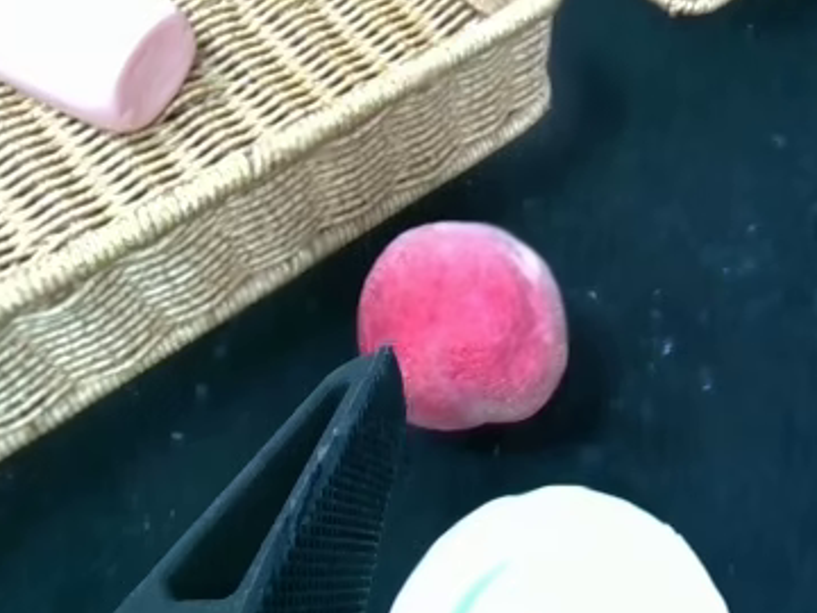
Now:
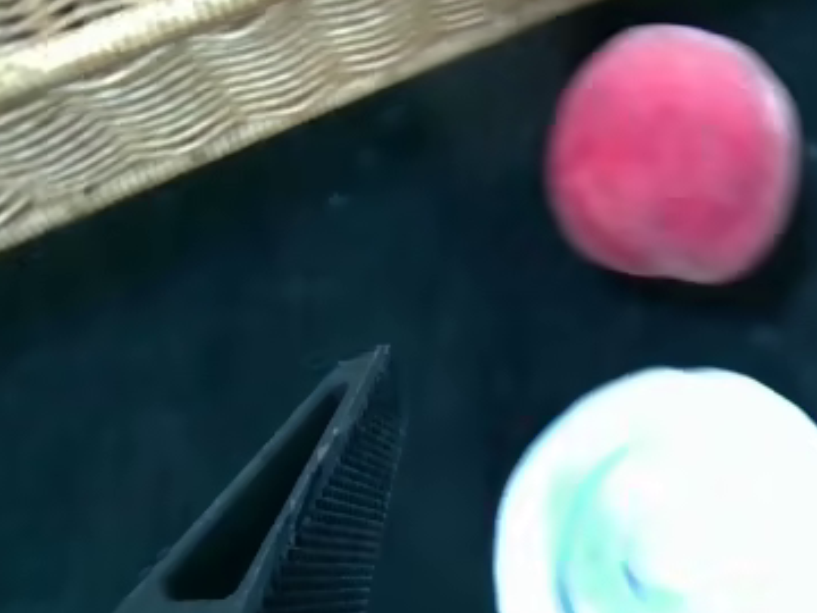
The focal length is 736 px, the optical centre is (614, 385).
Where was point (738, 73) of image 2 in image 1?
[487, 244]
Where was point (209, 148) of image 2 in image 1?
[47, 416]
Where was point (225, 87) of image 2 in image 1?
[53, 357]
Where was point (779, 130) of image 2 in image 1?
[532, 278]
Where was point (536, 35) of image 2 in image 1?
[336, 259]
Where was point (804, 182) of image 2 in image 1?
[589, 321]
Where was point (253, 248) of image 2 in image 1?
[100, 497]
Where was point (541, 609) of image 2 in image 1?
out of view
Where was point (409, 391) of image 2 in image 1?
hidden
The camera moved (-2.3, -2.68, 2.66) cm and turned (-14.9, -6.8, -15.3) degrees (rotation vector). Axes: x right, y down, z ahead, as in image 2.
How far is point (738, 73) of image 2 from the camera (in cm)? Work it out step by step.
In image 1: (487, 244)
Lens distortion: small
Corrected for the turn = (487, 244) rotated by (14.9, 6.8, 15.3) degrees = (639, 15)
Parallax in x = 639 − 738 = -99 px
Pixels from centre = 639 − 614 = 25 px
Depth = (focal length × move right − pixels from centre × move ahead) / parallax = (736 × (-2.3) − 25 × 2.66) / (-99) = (-1692.8 − 66.5) / (-99) = -1759.3 / (-99) = 17.8 cm
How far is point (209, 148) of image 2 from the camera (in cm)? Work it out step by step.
In image 1: (47, 416)
Lens distortion: too large to triangulate
Estimated depth ≈ 21.9 cm
